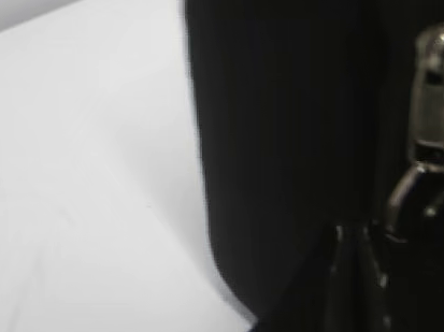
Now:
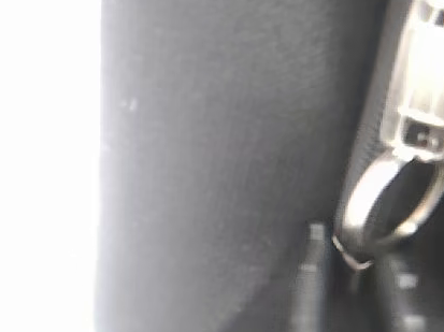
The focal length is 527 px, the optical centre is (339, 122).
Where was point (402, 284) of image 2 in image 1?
moved
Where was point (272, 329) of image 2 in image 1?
on the gripper
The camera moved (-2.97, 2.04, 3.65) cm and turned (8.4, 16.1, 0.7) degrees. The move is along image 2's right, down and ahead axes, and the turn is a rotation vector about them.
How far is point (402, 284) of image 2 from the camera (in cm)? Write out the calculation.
Same point in image 1: it moved, so can't triangulate
Estimated depth ≈ 9.3 cm
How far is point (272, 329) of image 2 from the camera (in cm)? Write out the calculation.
Same point in image 1: it moves with the camera, so can't triangulate
Estimated depth ≈ 7.9 cm
